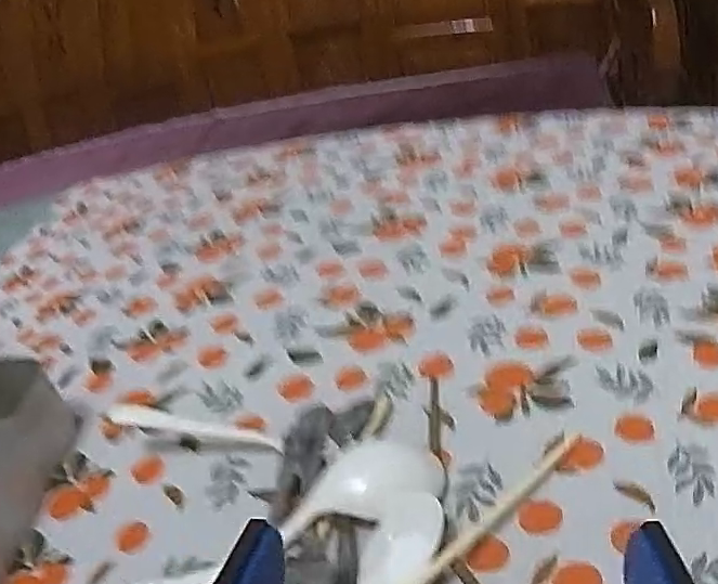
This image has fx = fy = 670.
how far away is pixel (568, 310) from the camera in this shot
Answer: around 41.5 centimeters
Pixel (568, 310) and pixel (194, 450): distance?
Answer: around 25.0 centimeters
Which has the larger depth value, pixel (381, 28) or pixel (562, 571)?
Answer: pixel (381, 28)
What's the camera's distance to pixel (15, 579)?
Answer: around 32.5 centimeters
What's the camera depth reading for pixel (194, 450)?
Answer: around 38.3 centimeters
